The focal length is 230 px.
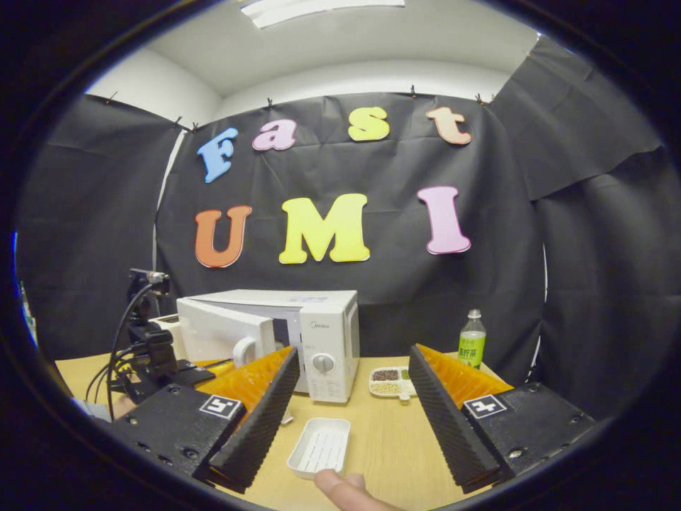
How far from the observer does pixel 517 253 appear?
0.674 meters

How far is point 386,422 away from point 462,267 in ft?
2.085

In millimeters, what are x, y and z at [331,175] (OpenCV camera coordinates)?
(-39, -378, 896)

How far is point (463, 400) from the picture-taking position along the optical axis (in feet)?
0.231

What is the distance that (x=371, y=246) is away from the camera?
0.820 meters

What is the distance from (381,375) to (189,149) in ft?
4.864

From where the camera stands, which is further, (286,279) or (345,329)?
(286,279)

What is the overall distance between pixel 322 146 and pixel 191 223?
28.28 inches

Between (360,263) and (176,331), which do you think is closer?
(176,331)

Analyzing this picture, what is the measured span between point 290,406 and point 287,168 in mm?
980

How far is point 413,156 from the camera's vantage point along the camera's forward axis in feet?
2.742

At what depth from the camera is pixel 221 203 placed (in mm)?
901

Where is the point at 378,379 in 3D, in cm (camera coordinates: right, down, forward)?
(9.4, 35.3, 48.8)

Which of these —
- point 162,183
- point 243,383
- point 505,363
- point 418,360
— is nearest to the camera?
point 243,383

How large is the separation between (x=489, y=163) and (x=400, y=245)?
1.931 feet

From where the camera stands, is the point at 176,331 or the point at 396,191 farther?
the point at 396,191

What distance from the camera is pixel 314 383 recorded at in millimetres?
384

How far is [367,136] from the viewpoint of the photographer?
0.897 meters

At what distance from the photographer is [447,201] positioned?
30.66 inches

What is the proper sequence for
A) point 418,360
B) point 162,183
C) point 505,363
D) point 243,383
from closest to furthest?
point 243,383 < point 418,360 < point 505,363 < point 162,183

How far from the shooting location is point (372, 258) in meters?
0.812

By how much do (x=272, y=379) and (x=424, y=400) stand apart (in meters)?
0.085

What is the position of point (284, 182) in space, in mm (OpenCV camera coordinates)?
(-242, -357, 920)
